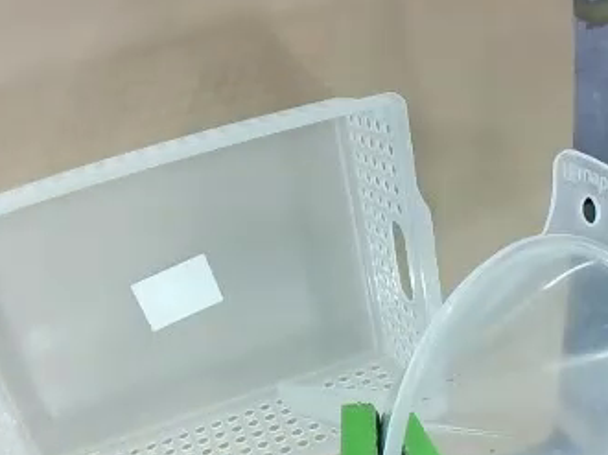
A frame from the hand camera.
Let me know the depth of the surface at 19,236. (Unit: m) Number only. 0.380
what is distance of the surface at 594,376 to the camera
(Unit: m) Number only. 0.191
Could you check which is nearer to the camera, the surface at 561,304 or the surface at 349,345? surface at 561,304
Not the pixel distance, the real one: how far is the surface at 19,236 from the surface at 594,376, in m? Number only. 0.326
If I'm looking through this camera, how far away is the surface at 275,185, in m? Number only. 0.420
So how far away from us is the surface at 220,444 in this picture, in m? Number only. 0.423
